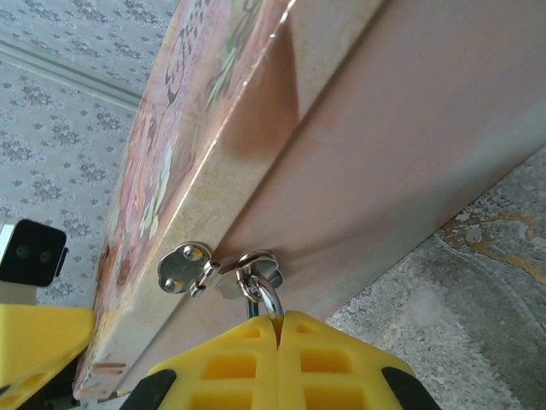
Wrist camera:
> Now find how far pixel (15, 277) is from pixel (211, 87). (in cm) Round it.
Approximately 21 centimeters
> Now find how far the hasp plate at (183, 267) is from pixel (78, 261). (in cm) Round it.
Approximately 67 centimeters
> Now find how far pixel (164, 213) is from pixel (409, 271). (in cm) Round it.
Approximately 9 centimeters
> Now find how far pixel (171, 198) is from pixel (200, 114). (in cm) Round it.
Approximately 2 centimeters
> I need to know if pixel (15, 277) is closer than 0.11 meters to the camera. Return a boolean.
False
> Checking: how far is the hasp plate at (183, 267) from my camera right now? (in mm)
Approximately 90 millimeters
